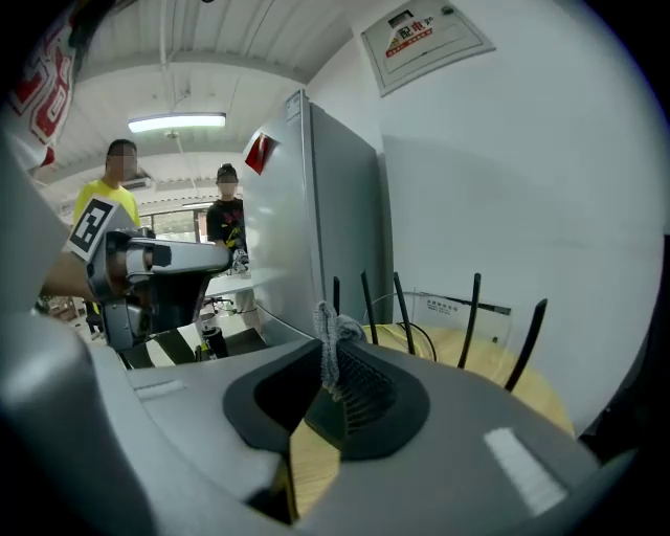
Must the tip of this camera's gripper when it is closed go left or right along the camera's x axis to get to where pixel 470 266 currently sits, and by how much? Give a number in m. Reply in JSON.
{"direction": "right", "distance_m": 0.379}

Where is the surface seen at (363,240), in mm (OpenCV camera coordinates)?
(127, -96, 645)

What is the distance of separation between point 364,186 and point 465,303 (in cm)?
57.3

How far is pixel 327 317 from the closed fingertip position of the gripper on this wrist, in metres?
0.015

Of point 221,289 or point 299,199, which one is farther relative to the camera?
point 221,289

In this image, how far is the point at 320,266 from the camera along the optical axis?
0.463 meters

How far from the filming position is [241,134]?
1908 millimetres

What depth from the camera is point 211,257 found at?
5.27 inches

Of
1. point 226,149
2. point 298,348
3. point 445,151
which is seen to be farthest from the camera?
point 226,149

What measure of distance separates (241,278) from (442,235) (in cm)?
114.8

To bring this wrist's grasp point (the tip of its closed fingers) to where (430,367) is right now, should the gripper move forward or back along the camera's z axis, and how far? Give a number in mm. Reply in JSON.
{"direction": "back", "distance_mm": 47}

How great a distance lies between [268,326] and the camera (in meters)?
0.710

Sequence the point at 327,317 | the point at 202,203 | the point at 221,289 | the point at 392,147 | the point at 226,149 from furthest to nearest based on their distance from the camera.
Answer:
the point at 202,203 → the point at 226,149 → the point at 221,289 → the point at 392,147 → the point at 327,317

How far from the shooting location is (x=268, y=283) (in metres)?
0.624

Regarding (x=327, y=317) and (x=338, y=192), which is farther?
(x=338, y=192)

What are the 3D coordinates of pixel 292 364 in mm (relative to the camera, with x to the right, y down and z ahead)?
(-21, 52, 71)

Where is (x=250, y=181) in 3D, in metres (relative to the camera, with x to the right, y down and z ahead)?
(-0.354, -0.351, 0.588)

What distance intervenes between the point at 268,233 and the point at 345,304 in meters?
0.384

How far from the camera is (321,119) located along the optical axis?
0.411 m

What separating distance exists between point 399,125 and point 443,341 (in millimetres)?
683

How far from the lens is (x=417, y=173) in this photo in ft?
1.377

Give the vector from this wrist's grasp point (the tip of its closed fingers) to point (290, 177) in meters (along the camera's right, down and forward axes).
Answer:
(-0.117, -0.303, 0.311)

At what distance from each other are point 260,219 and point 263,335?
631 mm

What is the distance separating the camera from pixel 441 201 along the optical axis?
0.383 m

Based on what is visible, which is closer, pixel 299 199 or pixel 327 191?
pixel 299 199

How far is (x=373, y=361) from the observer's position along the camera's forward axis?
0.234 ft

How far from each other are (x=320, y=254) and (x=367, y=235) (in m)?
0.298
